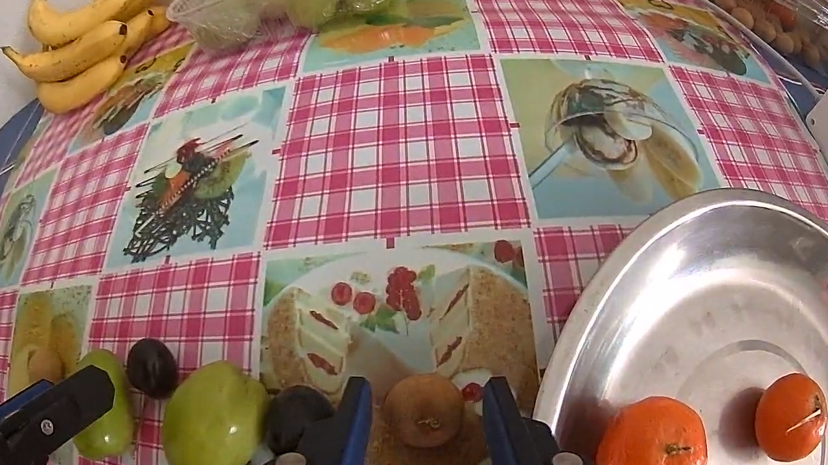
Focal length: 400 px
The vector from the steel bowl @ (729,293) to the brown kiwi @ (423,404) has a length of 14.5 centimeters.
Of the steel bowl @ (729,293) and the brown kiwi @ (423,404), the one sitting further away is the steel bowl.
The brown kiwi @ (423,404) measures 2.5 centimeters across.
